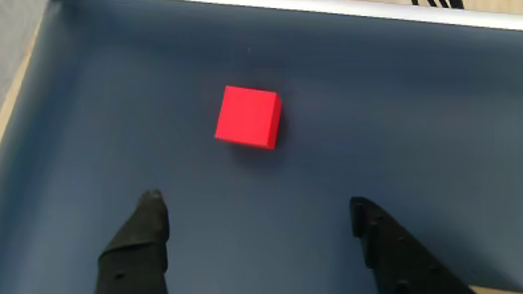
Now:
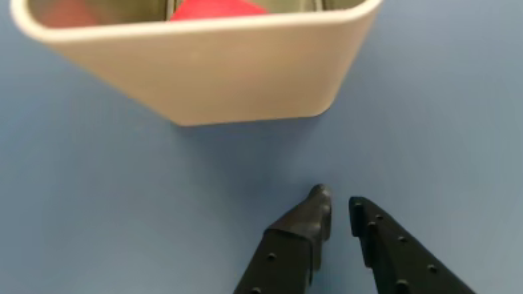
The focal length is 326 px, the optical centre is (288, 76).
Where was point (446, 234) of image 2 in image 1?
out of view
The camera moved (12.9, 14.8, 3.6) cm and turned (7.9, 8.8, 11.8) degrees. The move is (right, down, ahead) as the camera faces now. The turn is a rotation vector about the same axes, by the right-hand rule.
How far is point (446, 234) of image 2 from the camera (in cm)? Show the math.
Match in image 1: out of view, so can't triangulate
Depth ~ 15.0 cm
